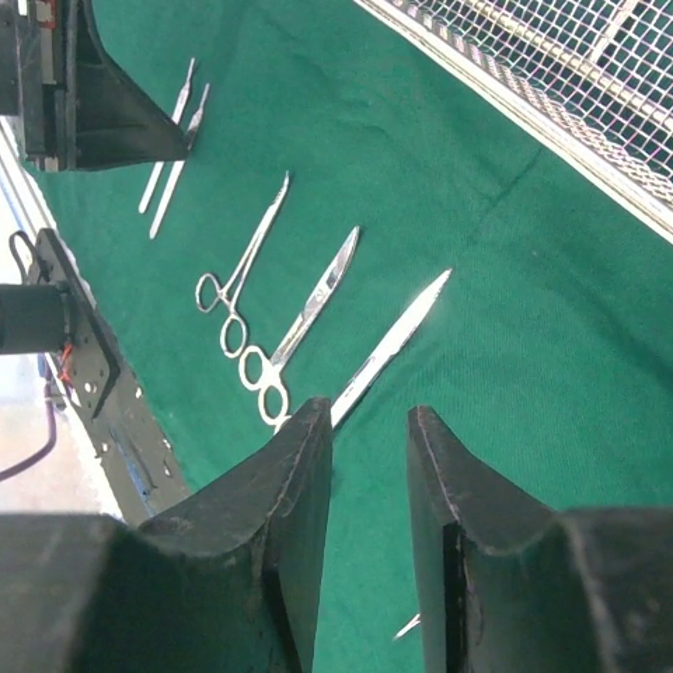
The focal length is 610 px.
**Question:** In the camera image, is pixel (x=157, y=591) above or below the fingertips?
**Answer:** Below.

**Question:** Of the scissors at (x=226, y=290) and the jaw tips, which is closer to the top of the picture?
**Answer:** The scissors at (x=226, y=290).

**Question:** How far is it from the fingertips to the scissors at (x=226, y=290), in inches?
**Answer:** 10.5 in.

